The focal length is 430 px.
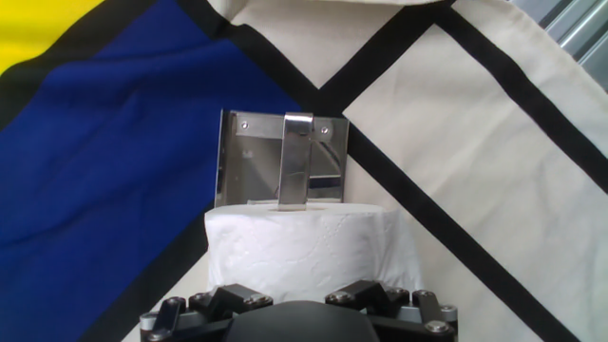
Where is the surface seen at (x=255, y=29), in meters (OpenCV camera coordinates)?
(-0.041, -0.109, 0.341)

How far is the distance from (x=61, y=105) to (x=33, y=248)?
0.372 ft

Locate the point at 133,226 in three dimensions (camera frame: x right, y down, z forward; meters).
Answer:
(-0.137, 0.047, 0.341)

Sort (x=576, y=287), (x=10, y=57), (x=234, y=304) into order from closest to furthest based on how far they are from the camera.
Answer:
(x=234, y=304) < (x=10, y=57) < (x=576, y=287)

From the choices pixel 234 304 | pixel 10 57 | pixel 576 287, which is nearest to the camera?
pixel 234 304

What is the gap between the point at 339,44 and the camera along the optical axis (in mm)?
344

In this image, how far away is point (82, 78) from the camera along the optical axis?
33.6 centimetres

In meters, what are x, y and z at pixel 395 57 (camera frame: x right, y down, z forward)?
(0.072, -0.089, 0.348)

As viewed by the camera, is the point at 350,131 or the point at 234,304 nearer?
the point at 234,304

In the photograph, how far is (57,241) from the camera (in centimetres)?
33.8

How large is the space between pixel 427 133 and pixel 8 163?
0.334m

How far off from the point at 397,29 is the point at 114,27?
8.88 inches

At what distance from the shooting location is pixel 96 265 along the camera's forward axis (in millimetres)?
339

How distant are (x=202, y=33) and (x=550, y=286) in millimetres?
350

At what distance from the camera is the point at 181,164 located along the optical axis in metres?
0.343

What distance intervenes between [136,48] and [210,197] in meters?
0.131

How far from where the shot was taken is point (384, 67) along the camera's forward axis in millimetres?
349

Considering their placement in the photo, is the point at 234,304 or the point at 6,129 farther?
the point at 6,129

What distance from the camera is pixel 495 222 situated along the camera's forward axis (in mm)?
354

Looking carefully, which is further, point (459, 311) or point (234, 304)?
point (459, 311)

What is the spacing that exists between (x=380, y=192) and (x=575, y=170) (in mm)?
163

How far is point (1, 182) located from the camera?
1.104 feet

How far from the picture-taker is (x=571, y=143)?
35.7 cm
